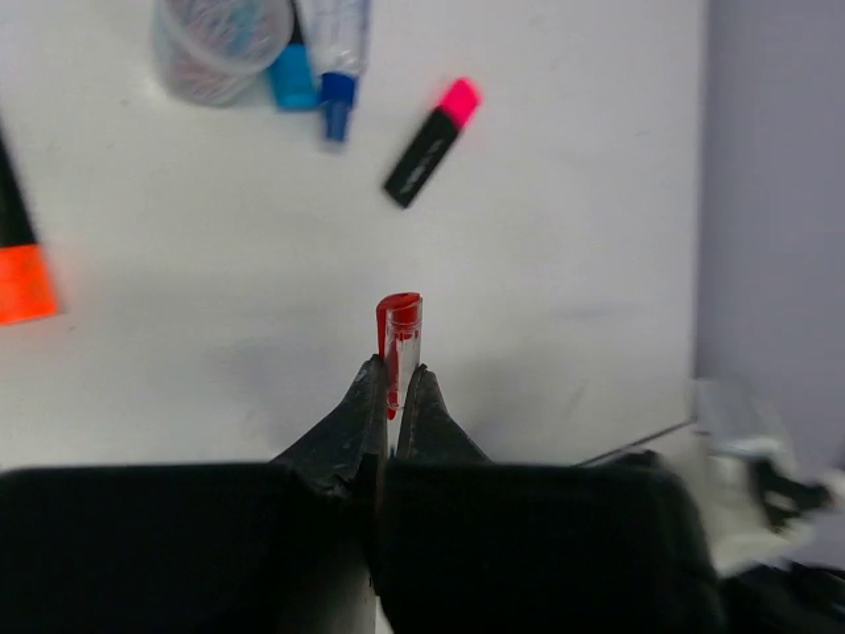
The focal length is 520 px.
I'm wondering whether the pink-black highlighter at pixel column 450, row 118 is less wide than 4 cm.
yes
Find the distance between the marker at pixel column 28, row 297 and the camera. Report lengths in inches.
9.0 in
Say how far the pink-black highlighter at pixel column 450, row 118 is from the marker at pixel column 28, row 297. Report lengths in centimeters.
27.0 cm
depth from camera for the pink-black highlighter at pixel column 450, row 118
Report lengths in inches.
14.2 in
